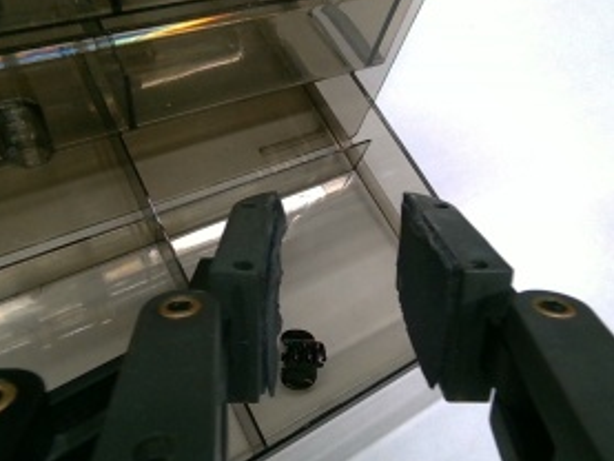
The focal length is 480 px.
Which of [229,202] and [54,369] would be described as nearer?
[54,369]

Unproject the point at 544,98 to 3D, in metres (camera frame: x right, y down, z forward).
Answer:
(0.109, -0.060, 0.219)

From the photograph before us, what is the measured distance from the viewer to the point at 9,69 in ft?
0.28

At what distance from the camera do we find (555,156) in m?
0.20

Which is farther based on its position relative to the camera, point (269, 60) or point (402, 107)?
point (402, 107)

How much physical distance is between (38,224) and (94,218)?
0.01m

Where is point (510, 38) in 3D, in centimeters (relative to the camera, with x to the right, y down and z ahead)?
(10.0, -9.4, 23.4)

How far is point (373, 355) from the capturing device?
0.477ft

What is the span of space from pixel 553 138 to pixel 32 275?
0.20 metres

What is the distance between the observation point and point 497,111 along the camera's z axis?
20.8cm

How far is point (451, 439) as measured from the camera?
139 millimetres

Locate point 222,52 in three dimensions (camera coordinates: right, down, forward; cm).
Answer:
(-1.9, -4.1, 11.0)

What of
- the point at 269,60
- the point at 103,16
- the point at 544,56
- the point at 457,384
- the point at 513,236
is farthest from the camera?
the point at 544,56

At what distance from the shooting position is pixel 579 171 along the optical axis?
203 mm

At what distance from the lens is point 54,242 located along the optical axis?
13.8cm

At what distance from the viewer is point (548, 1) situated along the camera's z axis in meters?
0.26

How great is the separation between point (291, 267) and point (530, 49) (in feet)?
0.57

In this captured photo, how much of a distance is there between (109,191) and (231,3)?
75 millimetres

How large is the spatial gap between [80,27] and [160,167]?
0.07m

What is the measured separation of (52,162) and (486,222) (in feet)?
0.49

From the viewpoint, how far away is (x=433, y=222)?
3.01 inches

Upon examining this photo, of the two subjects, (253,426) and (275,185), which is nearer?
(253,426)

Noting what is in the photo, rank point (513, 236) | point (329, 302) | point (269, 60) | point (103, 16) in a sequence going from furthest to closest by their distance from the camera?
1. point (513, 236)
2. point (329, 302)
3. point (269, 60)
4. point (103, 16)
